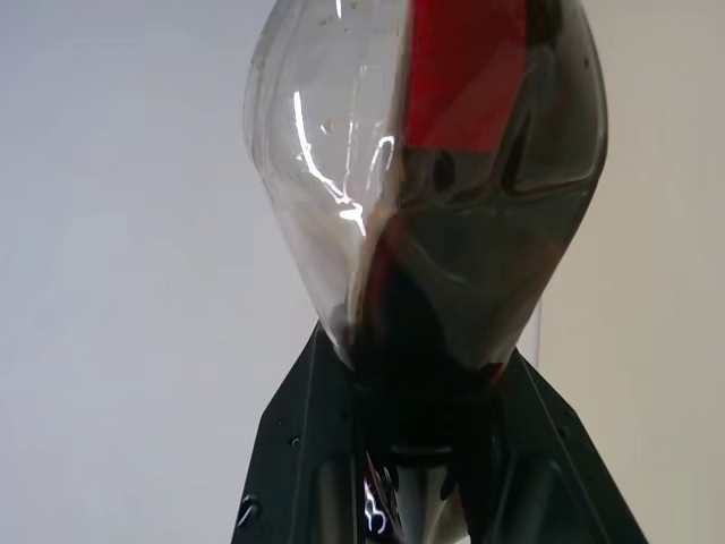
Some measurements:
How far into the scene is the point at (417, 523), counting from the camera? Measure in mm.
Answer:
77
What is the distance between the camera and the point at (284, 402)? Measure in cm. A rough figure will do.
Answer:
7
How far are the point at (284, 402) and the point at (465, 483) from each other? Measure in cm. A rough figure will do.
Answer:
3
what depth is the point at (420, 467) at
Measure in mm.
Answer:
73
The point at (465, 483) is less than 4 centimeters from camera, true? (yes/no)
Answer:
No.
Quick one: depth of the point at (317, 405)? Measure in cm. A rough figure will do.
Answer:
7
